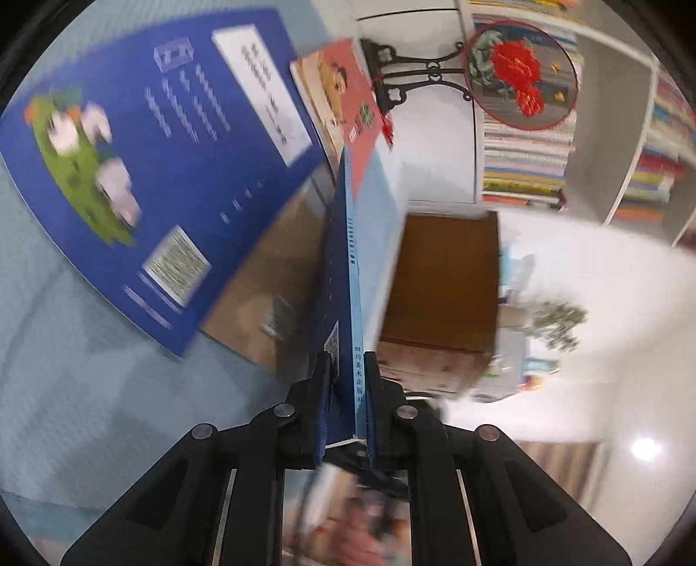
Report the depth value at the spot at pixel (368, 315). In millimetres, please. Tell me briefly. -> Depth: 407 millimetres.
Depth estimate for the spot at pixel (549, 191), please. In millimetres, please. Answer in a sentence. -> That's 507 millimetres.
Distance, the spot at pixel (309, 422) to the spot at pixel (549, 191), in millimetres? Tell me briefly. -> roughly 748 millimetres
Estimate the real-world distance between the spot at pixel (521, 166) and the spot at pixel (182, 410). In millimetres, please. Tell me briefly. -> Roughly 727 millimetres.
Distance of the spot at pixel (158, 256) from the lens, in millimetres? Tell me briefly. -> Maybe 106 millimetres.
